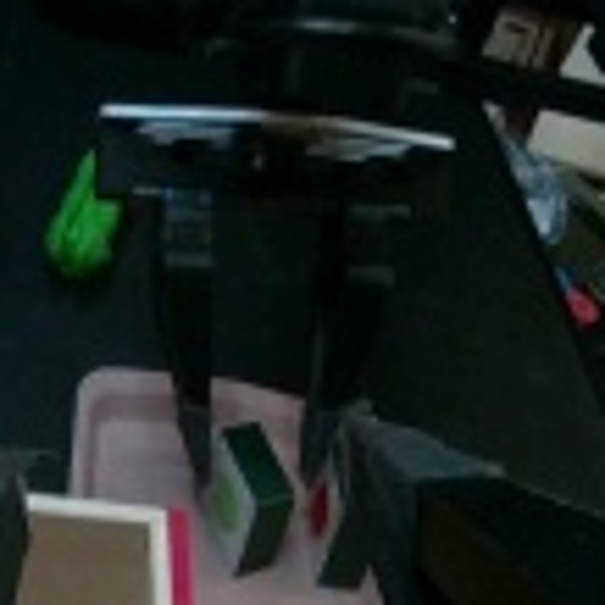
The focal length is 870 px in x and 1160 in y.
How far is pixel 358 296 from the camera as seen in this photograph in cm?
35.6

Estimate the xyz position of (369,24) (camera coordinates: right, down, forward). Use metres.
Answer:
(0.022, -0.070, 0.302)

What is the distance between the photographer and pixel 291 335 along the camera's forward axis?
1.614ft

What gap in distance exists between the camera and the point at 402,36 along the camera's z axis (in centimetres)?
30.7

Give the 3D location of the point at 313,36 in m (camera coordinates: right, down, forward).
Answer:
(0.003, -0.067, 0.299)

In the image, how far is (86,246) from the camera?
45.6cm

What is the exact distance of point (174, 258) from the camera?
0.326 metres

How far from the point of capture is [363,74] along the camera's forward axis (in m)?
0.309

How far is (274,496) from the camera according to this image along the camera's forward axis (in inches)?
14.11

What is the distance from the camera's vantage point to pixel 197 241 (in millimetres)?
328

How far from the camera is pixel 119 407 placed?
41.2 centimetres
